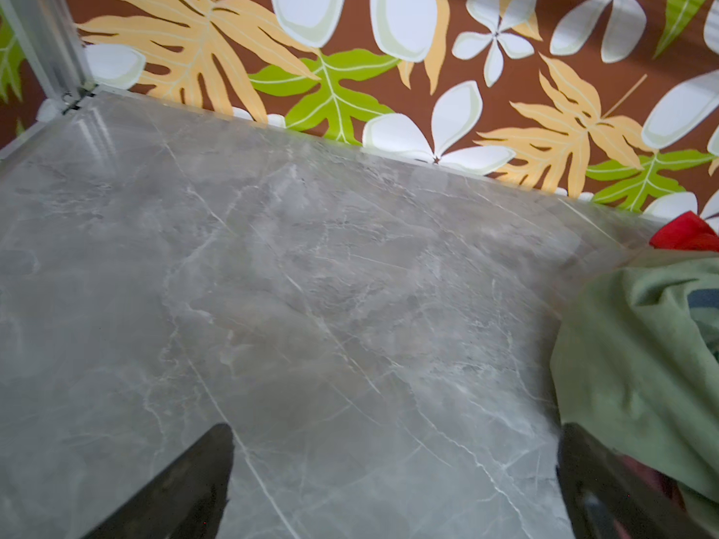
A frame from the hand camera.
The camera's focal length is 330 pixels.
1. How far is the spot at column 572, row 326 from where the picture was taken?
310 millimetres.
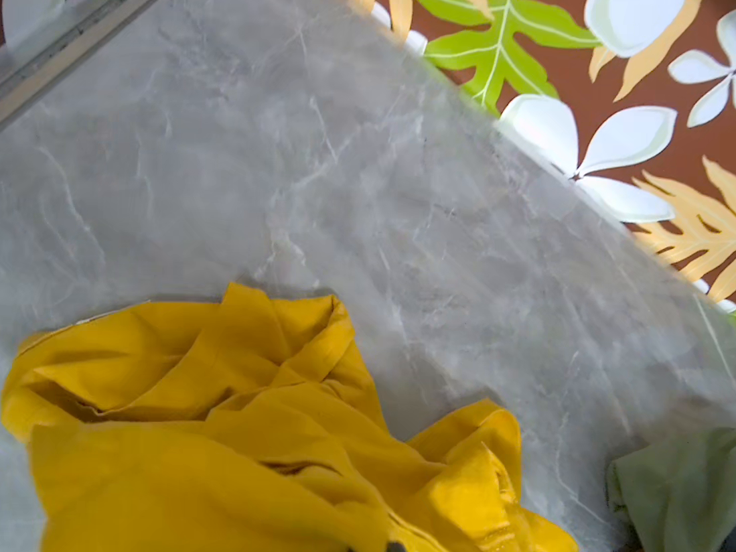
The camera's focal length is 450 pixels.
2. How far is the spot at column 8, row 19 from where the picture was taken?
357 millimetres.
